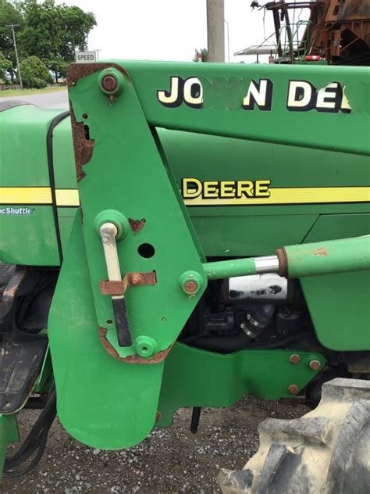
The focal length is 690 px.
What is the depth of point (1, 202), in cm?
166.4
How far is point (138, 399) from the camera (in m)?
1.596
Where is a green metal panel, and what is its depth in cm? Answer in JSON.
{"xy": [90, 368], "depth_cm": 158.9}
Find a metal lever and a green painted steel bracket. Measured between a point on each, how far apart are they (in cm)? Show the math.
Metal lever: at (115, 277), depth ≈ 147.5 cm
Green painted steel bracket: at (136, 214), depth ≈ 147.7 cm
Offset in the image plane ≈ 14.0 cm
Depth offset = 147.7 - 147.5 = 0.2 cm
Straight-line distance = sqrt(offset in the image plane^2 + depth offset^2) = sqrt(14.0^2 + 0.2^2) = 14.0 cm
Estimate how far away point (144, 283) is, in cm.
150.8
